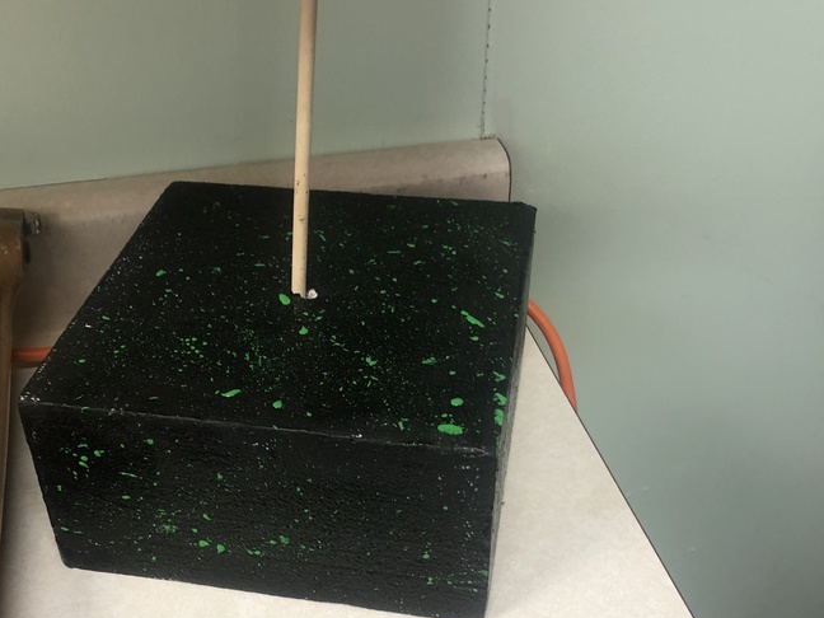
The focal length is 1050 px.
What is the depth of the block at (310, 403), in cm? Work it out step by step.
Edge pixels: (19, 397), (517, 394)
Real span ~ 25.0 cm
Span in the image = sqrt((517 - 19)**2 + (397 - 394)**2) = 498 px
Depth = focal length * real span / span in the image = 1050 * 25.0 / 498 = 52.7 cm
